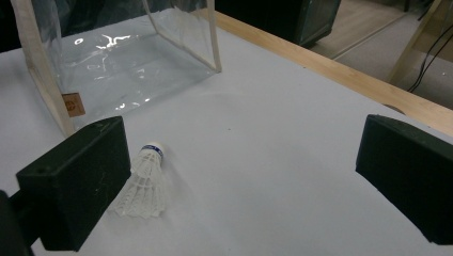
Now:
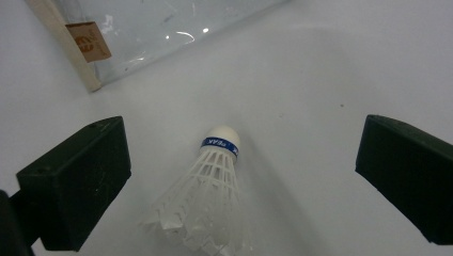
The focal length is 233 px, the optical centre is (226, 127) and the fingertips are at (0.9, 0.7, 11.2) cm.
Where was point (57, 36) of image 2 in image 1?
[55, 100]
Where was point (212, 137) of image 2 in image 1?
[145, 145]
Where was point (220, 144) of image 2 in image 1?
[150, 147]
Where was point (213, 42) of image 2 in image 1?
[151, 106]
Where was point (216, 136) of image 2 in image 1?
[148, 144]
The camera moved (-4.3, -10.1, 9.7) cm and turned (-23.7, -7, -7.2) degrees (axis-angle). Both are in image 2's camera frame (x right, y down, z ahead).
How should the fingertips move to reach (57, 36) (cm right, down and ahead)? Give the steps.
In image 1: (55, 100)
Lens distortion: small
Without the rotation = (55, 100) rotated by (23.7, 7, 7.2) degrees = (84, -25)
Disparity in y = -25 - 36 = -61 px
Pixels from centre = -25 - 127 = -152 px
Depth = (focal length * move down - pixels from centre * move ahead) / disparity = (233 * (-10.1) - (-152) * 9.7) / (-61) = (-2353.3 - (-1474.4)) / (-61) = -878.9 / (-61) = 14.4 cm
Right of the camera: about -10.6 cm
Down from the camera: about -5.7 cm
Offset = (right, down, depth) - fingertips = (-10.6, -5.7, 14.4) - (0.9, 0.7, 11.2) = (-11.5, -6.4, 3.2) cm
Between the fingers? no
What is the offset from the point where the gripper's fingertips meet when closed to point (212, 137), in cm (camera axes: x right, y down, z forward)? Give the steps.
In image 1: (145, 145)
Lens distortion: small
Without the rotation = (145, 145) rotated by (23.7, 7, 7.2) degrees = (177, 38)
Disparity in y = 38 - 137 = -99 px
Pixels from centre = 38 - 127 = -89 px
Depth = (focal length * move down - pixels from centre * move ahead) / disparity = (233 * (-10.1) - (-89) * 9.7) / (-99) = (-2353.3 - (-863.3)) / (-99) = -1490 / (-99) = 15.1 cm
Right of the camera = (x - centre x) * depth / focal length = (212 - 226) * 15.1 / 233 = -0.9 cm
Down from the camera = (y - centre y) * depth / focal length = (137 - 127) * 15.1 / 233 = 0.6 cm
Offset = (right, down, depth) - fingertips = (-0.9, 0.6, 15.1) - (0.9, 0.7, 11.2) = (-1.8, -0.1, 3.9) cm
Between the fingers? no
